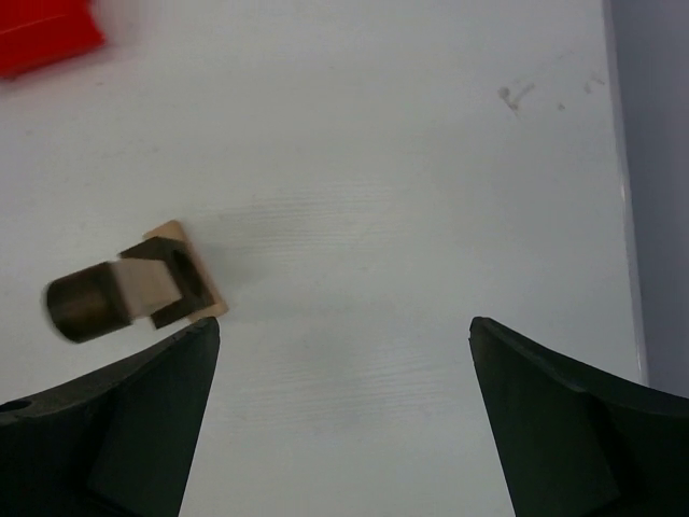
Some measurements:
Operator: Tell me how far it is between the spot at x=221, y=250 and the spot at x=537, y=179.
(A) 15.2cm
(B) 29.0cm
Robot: (B) 29.0cm
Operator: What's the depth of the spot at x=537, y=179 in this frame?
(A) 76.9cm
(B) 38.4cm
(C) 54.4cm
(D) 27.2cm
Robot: (B) 38.4cm
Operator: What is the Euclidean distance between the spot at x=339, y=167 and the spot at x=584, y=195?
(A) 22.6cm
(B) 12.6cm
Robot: (A) 22.6cm
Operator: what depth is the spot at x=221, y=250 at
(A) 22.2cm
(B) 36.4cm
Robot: (B) 36.4cm
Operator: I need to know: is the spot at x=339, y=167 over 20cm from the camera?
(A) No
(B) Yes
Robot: (B) Yes
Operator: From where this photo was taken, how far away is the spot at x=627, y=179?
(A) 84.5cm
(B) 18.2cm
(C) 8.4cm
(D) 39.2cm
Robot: (D) 39.2cm
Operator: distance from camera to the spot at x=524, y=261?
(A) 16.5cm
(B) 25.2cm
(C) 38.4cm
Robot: (C) 38.4cm
